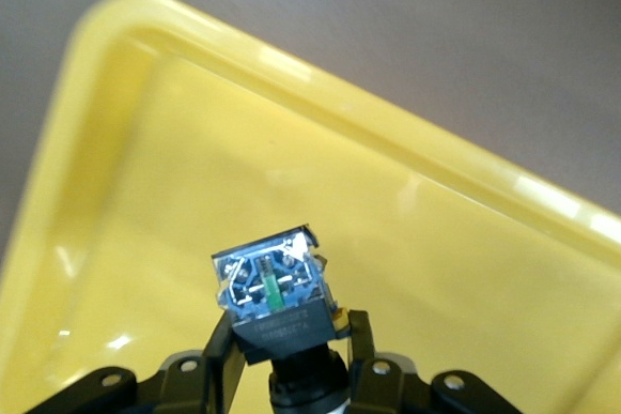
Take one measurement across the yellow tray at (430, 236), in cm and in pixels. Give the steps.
Physical size: about 28.2 cm
Opposite edges: (21, 211), (617, 218)
Size in the image = sqrt((617 - 21)^2 + (218 - 211)^2) = 596 px
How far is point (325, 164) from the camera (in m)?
0.217
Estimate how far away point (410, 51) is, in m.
0.203
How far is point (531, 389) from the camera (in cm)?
23.7
